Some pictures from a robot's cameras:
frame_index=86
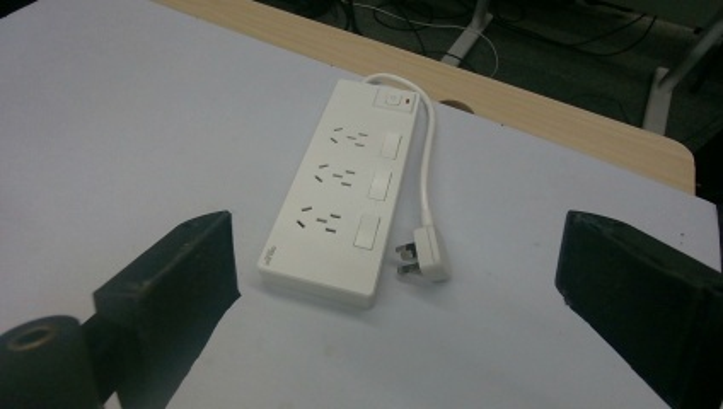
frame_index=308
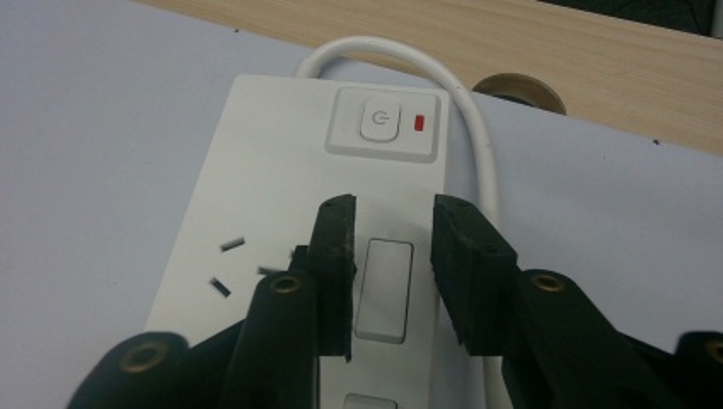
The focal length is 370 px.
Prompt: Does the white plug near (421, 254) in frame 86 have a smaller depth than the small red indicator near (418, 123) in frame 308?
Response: nope

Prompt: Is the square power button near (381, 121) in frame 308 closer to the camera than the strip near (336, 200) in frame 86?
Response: yep

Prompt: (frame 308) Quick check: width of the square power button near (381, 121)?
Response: 1.3 cm

